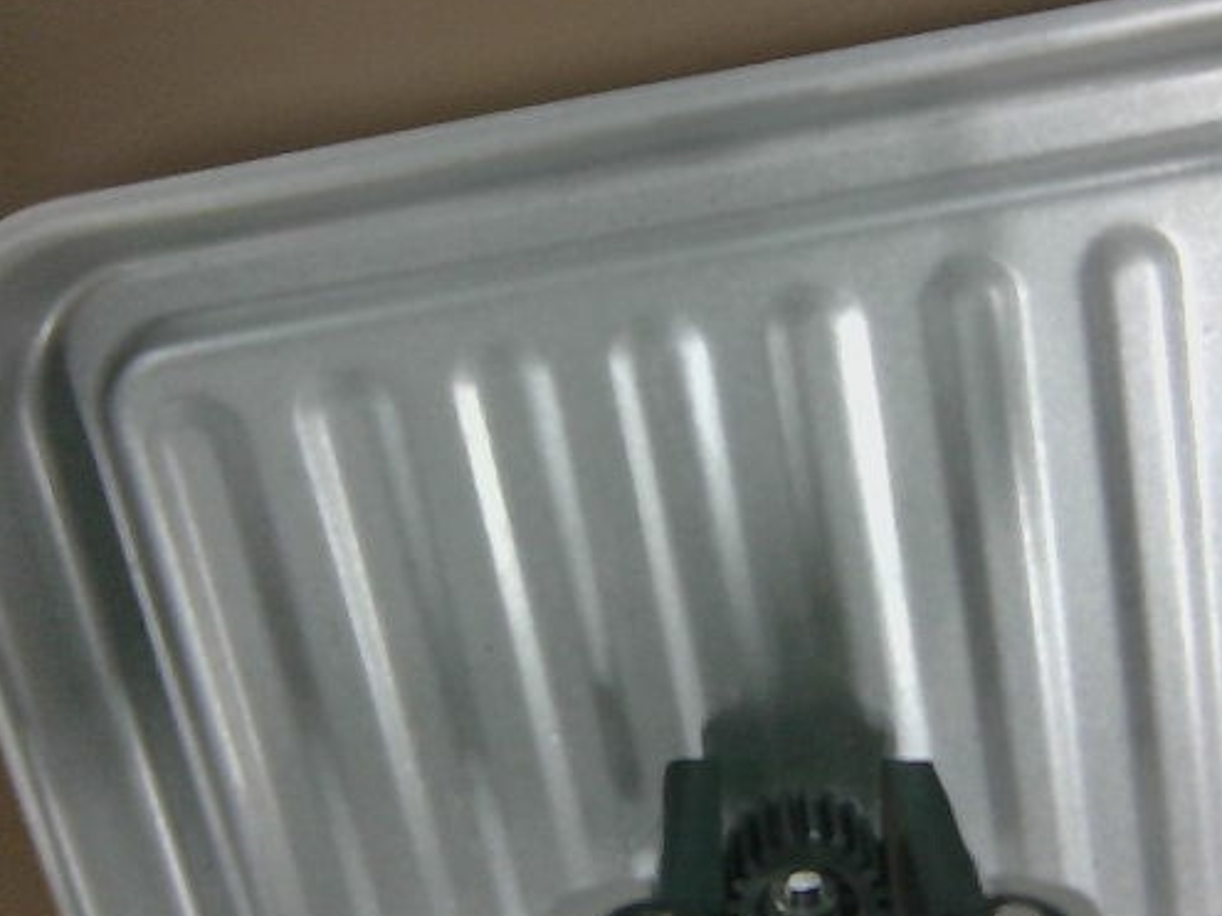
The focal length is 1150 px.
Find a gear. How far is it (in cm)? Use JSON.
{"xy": [806, 887], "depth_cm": 14.0}
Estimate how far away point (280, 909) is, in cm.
16.4
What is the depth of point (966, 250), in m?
0.14
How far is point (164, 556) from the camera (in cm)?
15.2
